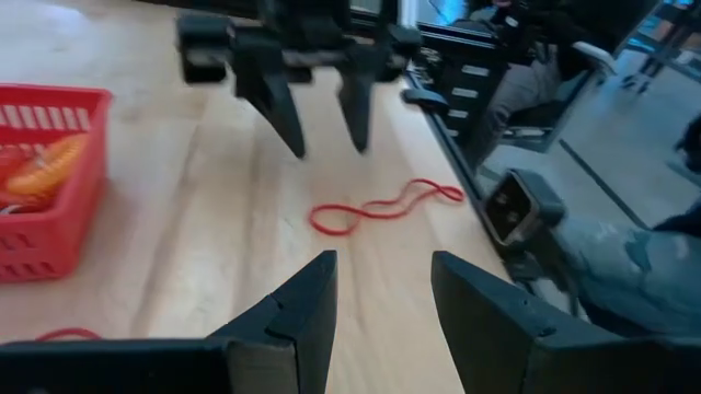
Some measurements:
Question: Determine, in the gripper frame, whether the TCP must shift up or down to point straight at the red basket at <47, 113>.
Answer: Move up.

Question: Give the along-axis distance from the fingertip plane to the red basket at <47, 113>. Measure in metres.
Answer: 0.122 metres along the approach axis.

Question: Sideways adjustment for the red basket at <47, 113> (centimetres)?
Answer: 19.7 centimetres left or so.

